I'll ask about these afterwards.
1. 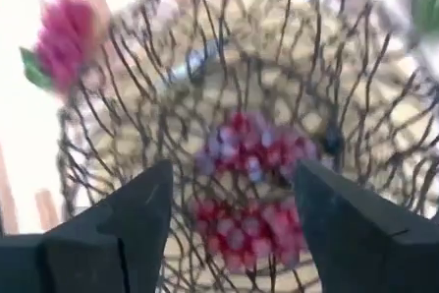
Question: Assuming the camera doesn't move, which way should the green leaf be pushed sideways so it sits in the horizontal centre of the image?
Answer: right

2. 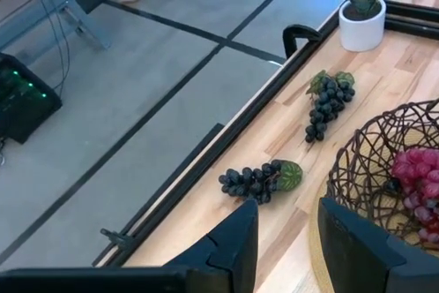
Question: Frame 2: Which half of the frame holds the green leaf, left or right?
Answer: right

